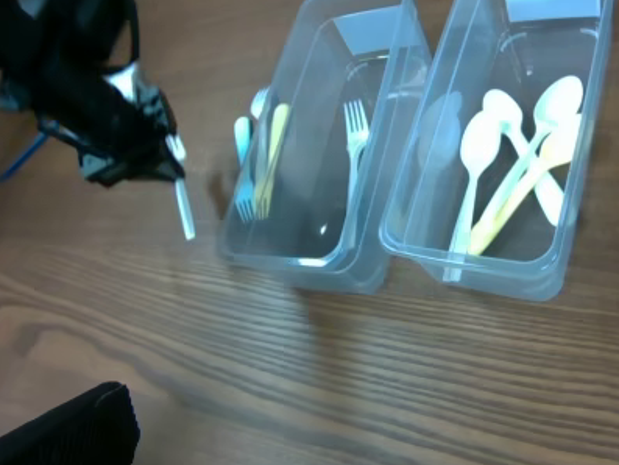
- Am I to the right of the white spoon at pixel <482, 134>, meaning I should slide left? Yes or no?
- no
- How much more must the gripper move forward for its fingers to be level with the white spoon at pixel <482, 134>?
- 39.7 cm
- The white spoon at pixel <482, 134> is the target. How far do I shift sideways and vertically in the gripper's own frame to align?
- 9.5 cm right, 5.0 cm down
